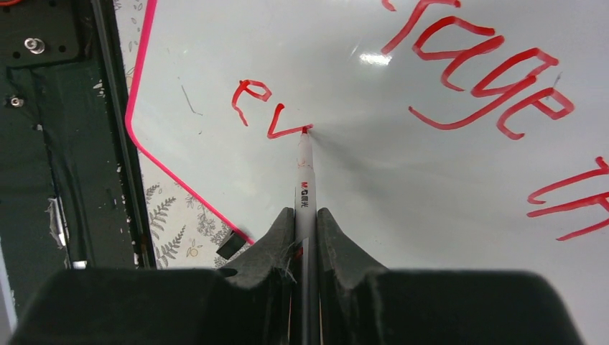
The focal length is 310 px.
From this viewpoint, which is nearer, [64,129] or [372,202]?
[372,202]

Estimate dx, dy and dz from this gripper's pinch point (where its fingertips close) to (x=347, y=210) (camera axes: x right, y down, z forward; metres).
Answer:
(0.028, 0.005, 0.058)

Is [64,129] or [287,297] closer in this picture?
[287,297]

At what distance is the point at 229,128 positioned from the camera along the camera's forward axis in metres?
0.21

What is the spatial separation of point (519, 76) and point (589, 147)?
44 mm

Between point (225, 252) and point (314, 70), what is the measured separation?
17.9 cm

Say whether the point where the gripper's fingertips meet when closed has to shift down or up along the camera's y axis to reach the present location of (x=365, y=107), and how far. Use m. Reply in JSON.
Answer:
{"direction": "up", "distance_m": 0.054}

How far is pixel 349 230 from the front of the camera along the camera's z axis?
21.7cm

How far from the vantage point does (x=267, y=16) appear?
15.5cm

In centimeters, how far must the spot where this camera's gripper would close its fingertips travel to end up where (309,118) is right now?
5.9

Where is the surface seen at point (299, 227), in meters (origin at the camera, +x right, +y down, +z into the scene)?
(-0.003, 0.022, 0.133)

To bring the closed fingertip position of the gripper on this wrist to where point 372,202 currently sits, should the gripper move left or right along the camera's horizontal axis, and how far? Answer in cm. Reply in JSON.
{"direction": "right", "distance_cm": 4.2}

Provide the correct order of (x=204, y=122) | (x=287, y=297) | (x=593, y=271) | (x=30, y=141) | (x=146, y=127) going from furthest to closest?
(x=30, y=141), (x=146, y=127), (x=204, y=122), (x=593, y=271), (x=287, y=297)

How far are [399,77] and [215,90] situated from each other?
0.11 meters

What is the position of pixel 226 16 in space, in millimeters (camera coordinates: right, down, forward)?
(-43, -85, 164)

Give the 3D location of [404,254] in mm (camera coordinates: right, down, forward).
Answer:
(66, 53, 209)

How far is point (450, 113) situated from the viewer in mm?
146

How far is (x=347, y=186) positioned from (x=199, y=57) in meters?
0.12

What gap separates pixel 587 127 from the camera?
0.13m

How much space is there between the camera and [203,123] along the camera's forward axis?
8.51 inches

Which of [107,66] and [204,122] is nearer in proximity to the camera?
[204,122]

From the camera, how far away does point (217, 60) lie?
18.3 cm

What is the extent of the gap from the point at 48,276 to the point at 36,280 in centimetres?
1.2

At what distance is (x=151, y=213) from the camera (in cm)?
30.1

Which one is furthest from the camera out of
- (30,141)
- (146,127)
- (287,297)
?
(30,141)

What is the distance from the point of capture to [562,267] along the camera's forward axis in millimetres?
166

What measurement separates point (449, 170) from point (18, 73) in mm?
373
